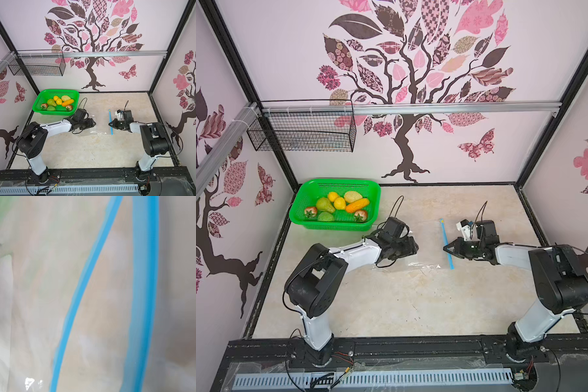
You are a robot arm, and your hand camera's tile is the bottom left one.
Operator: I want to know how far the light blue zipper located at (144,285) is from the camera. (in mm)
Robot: 115 mm
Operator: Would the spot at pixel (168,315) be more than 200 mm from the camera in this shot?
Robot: No
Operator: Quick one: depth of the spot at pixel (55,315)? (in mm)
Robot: 150 mm
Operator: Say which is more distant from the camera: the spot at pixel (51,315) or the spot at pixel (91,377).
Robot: The spot at pixel (51,315)
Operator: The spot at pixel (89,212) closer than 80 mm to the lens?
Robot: No
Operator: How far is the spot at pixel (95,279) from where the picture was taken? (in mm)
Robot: 133 mm
